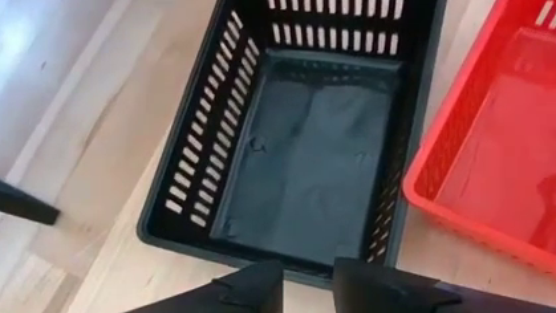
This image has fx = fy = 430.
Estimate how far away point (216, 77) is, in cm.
22.9
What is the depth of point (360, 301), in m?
0.081
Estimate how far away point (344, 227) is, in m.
0.225
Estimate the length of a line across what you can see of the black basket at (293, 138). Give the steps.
True size: about 11.1 cm
Opposite edges: (184, 93), (418, 137)
Size in the image = sqrt((418 - 184)^2 + (137 - 93)^2) = 238 px
